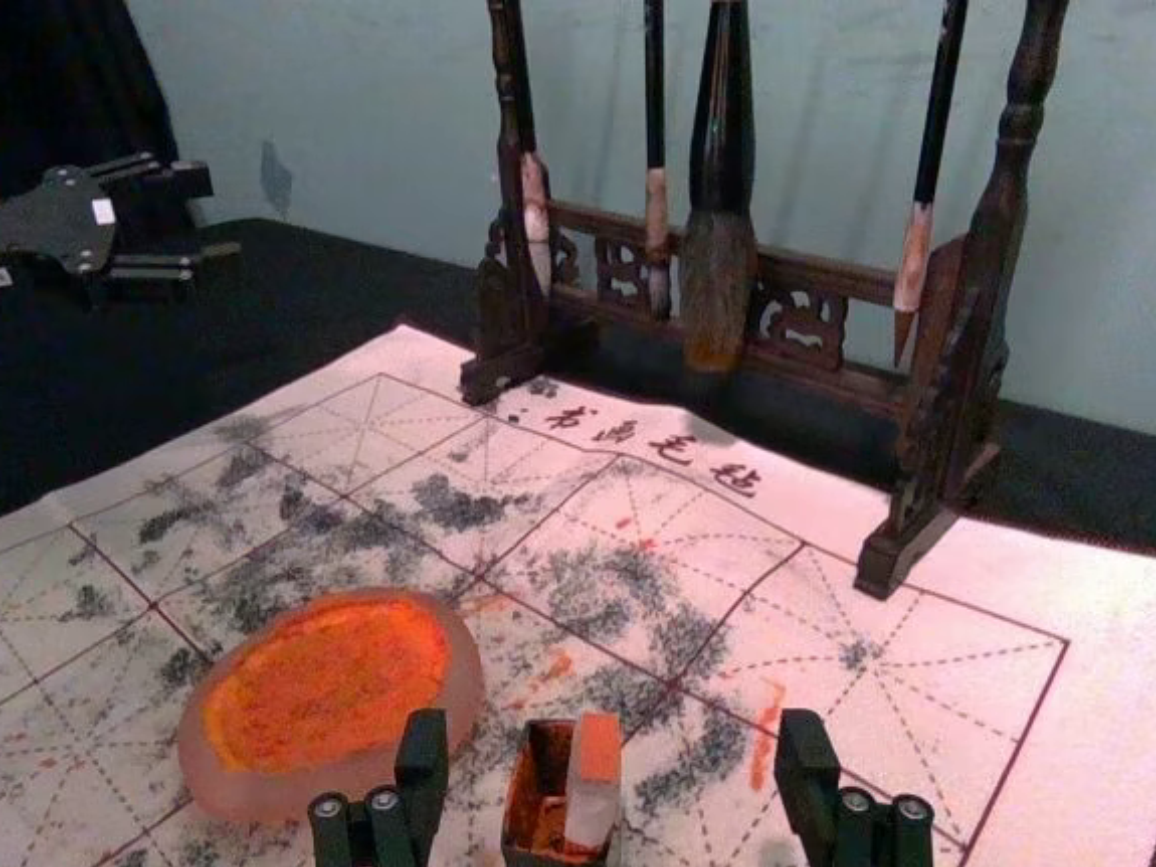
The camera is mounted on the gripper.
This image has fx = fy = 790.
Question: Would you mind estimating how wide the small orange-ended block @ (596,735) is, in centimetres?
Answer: My estimate is 1.1 centimetres.

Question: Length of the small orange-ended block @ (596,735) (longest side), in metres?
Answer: Around 0.031 metres, longest side.

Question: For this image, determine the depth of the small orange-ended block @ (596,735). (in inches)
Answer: Approximately 6.8 inches.

